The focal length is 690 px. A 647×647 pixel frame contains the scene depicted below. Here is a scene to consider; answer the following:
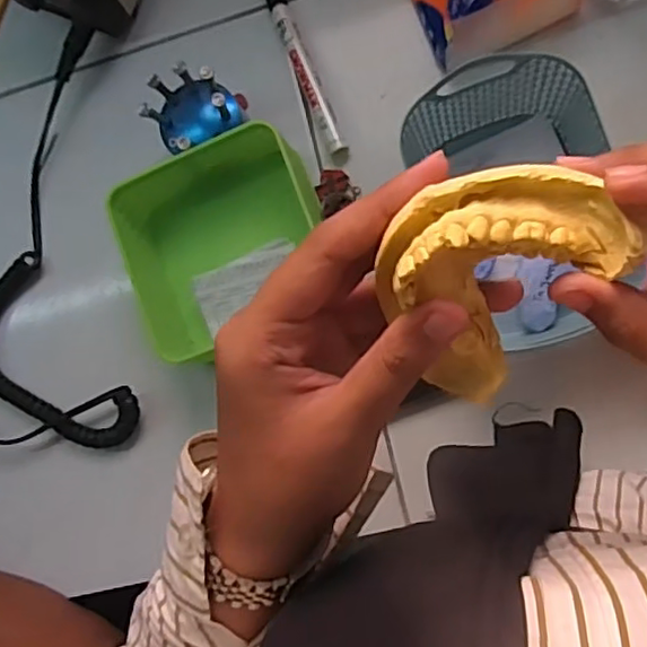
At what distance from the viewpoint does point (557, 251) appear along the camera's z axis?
7.56 inches

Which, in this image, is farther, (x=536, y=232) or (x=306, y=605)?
(x=306, y=605)

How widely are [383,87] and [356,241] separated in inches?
13.72

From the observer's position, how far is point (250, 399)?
214 mm

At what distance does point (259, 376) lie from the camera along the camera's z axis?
21.2 cm

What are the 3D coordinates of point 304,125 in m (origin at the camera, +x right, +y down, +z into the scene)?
(-0.012, -0.148, 0.529)

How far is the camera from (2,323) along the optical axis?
55.8 cm

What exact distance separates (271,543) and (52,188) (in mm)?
423

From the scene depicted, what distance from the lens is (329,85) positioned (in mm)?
511

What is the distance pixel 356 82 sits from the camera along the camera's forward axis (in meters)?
0.511

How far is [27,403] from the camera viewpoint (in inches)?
21.49

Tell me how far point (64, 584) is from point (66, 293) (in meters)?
0.226

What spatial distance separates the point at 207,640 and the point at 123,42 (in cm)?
46.7

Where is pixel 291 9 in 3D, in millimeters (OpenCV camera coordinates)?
(-21, -230, 523)

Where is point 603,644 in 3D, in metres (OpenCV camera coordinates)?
(0.079, 0.090, 0.182)

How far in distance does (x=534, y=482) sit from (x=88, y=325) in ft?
1.181

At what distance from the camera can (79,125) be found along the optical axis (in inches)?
21.97

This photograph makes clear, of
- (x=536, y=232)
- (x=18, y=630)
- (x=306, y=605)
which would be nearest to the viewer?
(x=536, y=232)

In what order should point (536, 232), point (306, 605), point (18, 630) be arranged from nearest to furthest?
point (536, 232) < point (306, 605) < point (18, 630)

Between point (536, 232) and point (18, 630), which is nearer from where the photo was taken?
point (536, 232)

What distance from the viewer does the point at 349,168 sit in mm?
511

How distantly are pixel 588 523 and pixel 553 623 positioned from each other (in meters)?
0.171
